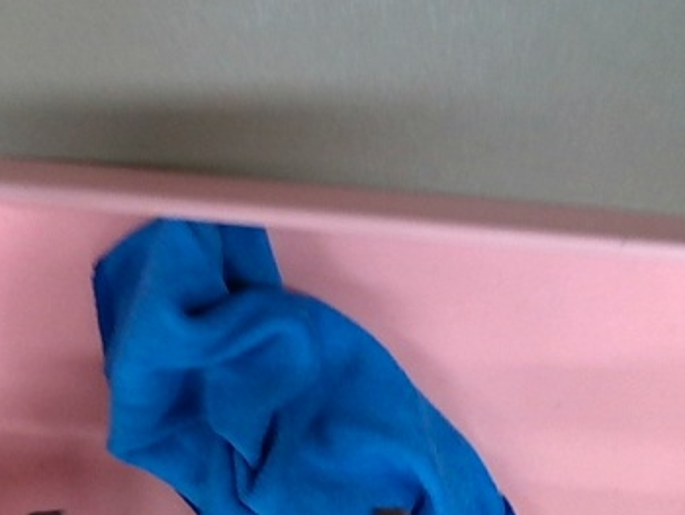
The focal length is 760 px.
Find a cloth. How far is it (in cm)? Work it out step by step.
Pixel: (251, 398)
Edges: (176, 489), (389, 354)
Size in the image = √((389 − 176)² + (489 − 354)²) = 252 px
Physical size ≈ 8.5 cm
Depth = focal length × physical size ÷ size in the image = 760 × 8.5 ÷ 252 = 25.6 cm
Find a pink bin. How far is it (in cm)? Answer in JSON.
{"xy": [668, 384], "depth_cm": 27.2}
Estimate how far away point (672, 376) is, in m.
0.271
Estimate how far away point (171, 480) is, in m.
0.255
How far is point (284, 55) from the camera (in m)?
0.250
